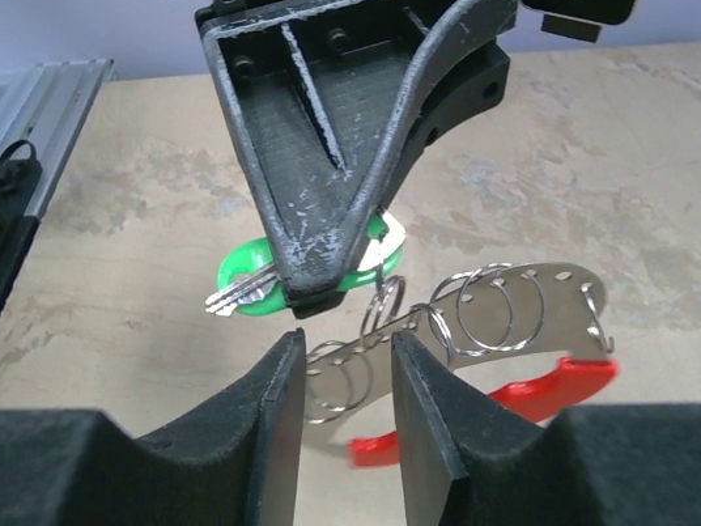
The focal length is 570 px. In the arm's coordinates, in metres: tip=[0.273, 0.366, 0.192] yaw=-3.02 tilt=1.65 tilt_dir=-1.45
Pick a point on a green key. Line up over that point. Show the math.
Green key: pixel (253, 285)
Where the gripper would land: (346, 358)
Offset right in the picture ≈ -0.023 m
Offset up in the picture ≈ 0.008 m
Picture right, in the arm's axes = (cos(yaw), sin(yaw)) = (cos(-3.02), sin(-3.02)) = (-0.993, -0.121)
Picture up, in the arm's axes = (-sin(yaw), cos(yaw)) = (0.121, -0.993)
Move = offset right * picture right + offset up * picture up = -0.023 * (-0.993, -0.121) + 0.008 * (0.121, -0.993) = (0.024, -0.005) m
New position = tip + move = (0.273, 0.366) + (0.024, -0.005) = (0.297, 0.361) m
Length of the move = sqrt(0.024^2 + (-0.005)^2) = 0.025 m
Already lined up (within 0.02 m)? 0.025 >= 0.02, so no
